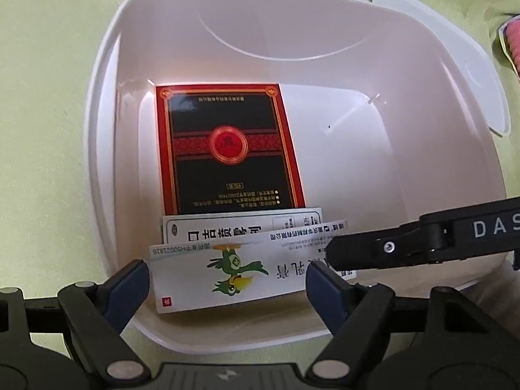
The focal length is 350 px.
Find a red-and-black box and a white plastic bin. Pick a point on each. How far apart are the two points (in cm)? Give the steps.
Red-and-black box: at (229, 148), depth ~ 28.1 cm
White plastic bin: at (103, 115), depth ~ 17.7 cm
Offset in the image plane ~ 6.8 cm
Depth offset = 28.1 - 17.7 = 10.4 cm
Straight-line distance = sqrt(offset in the image plane**2 + depth offset**2) = sqrt(6.8**2 + 10.4**2) = 12.4 cm
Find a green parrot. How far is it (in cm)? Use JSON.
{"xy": [231, 270], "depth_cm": 19.4}
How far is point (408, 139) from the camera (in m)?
0.316
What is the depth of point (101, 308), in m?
0.100
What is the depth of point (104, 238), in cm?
15.2
